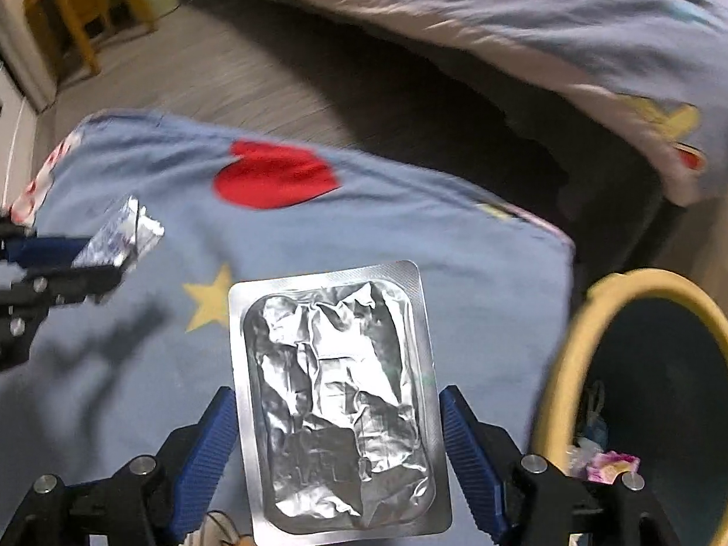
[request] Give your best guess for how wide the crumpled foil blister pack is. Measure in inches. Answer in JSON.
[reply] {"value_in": 2.5}
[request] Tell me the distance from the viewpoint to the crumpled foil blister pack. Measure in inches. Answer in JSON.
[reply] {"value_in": 4.2}
